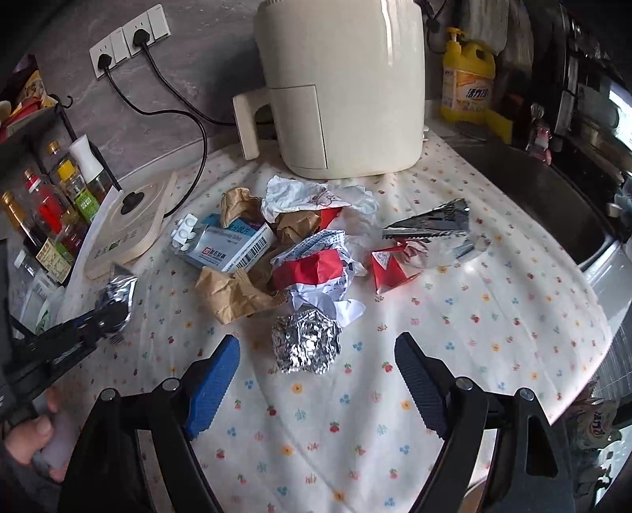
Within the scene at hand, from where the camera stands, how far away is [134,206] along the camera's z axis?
0.326 metres

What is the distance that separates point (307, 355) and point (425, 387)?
3.38 inches

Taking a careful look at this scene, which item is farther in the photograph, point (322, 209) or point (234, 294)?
point (322, 209)

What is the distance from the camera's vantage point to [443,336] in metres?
0.167

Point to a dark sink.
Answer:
(529,186)

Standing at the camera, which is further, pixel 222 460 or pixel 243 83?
pixel 243 83

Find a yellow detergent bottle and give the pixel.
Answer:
[468,81]

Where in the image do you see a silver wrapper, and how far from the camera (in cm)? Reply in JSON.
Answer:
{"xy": [435, 225], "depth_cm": 15.7}

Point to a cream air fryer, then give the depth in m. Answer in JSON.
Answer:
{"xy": [340, 83], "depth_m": 0.196}

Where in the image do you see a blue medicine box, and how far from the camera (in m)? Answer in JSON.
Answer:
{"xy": [229, 247], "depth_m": 0.209}

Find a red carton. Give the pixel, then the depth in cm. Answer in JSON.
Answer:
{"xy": [389, 266], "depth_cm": 20.0}

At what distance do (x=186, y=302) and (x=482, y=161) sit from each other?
58.5 centimetres

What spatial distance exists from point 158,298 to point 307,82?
0.285 metres

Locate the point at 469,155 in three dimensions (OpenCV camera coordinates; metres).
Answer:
(0.314, -0.234, 0.381)

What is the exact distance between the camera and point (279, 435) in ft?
0.461

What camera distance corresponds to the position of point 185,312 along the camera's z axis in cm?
21.6

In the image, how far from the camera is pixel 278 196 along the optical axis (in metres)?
0.212

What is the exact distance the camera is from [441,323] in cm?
17.3

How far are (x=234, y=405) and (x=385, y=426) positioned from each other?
111mm

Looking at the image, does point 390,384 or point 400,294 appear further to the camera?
point 400,294

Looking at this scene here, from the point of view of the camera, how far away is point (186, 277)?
244mm

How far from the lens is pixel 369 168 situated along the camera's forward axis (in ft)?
0.936

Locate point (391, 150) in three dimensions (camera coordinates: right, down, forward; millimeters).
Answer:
(95, -151, 268)
